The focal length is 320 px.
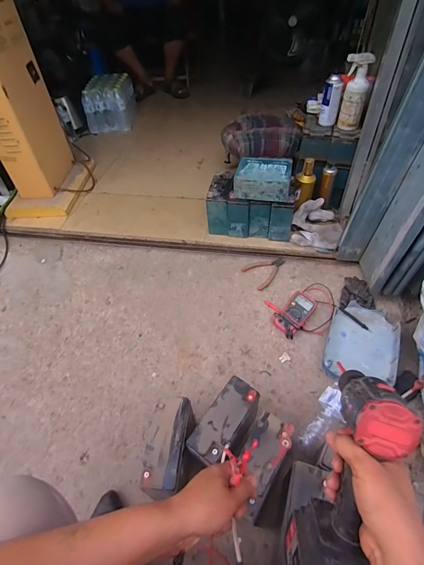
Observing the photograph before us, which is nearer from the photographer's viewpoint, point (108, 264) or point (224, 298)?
point (224, 298)

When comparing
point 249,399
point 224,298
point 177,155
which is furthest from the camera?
point 177,155

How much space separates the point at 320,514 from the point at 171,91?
8.549 feet

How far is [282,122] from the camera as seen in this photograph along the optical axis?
133.7cm

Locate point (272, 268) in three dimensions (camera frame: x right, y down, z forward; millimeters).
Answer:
(205, -48, 1074)

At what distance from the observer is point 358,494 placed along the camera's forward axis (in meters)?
0.30

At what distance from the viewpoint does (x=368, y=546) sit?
287 mm

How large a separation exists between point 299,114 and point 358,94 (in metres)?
0.96

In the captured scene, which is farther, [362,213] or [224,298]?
[224,298]

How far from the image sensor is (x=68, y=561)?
0.29 metres

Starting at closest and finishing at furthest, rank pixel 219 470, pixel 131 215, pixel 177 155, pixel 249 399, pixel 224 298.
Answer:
pixel 219 470 → pixel 249 399 → pixel 224 298 → pixel 131 215 → pixel 177 155

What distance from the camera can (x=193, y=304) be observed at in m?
1.03

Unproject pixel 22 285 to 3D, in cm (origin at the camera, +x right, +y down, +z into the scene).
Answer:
(-67.4, 1.2, 112.1)

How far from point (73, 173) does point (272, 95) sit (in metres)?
1.54

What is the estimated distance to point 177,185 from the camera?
146.6 cm

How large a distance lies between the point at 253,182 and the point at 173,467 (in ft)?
2.66

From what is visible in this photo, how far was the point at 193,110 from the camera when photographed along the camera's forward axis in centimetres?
218.1

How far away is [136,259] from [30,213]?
0.55 m

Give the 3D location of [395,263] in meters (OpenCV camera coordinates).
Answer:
(0.498, -0.050, 0.855)

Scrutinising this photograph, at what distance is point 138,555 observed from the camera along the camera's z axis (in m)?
0.32

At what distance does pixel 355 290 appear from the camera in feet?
3.17

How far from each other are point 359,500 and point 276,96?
248.4 cm

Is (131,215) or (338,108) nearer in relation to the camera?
(338,108)
